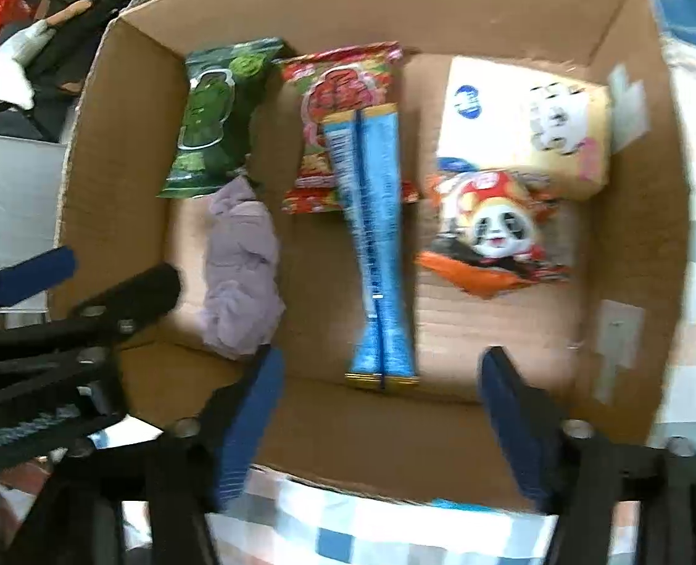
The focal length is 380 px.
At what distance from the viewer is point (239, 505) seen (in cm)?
29.5

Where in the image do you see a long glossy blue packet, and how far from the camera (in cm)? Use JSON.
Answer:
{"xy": [376, 243], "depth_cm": 21.3}

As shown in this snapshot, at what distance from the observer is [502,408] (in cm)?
9.2

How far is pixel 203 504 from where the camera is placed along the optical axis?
0.06 m

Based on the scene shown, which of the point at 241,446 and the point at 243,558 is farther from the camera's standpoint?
the point at 243,558

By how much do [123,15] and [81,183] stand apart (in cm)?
12.7

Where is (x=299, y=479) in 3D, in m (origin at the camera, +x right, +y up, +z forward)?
(-0.022, -0.085, 0.147)

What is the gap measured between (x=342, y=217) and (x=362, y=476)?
166mm

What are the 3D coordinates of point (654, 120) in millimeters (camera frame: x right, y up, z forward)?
(139, 72, 120)

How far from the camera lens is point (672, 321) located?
0.11m

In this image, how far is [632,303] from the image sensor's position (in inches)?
5.74

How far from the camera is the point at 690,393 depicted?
0.18 m

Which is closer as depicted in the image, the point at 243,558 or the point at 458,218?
the point at 458,218

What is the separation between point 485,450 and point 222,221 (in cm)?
20.1

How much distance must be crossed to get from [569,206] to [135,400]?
11.43 inches

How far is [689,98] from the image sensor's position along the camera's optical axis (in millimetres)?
171

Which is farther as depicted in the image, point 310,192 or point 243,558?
point 243,558

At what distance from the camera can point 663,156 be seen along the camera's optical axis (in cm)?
11.7
